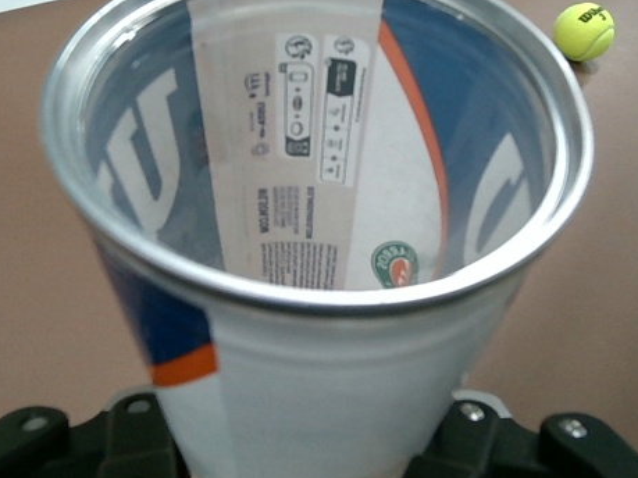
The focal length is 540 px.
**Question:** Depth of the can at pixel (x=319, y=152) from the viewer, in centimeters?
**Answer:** 15

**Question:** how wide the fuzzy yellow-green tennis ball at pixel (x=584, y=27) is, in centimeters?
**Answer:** 7

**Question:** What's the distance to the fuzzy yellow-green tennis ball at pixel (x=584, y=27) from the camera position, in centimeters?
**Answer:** 63

